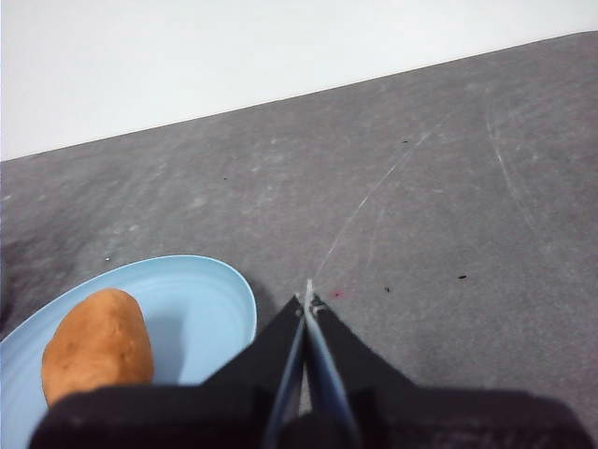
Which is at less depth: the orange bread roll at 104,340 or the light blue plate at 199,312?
orange bread roll
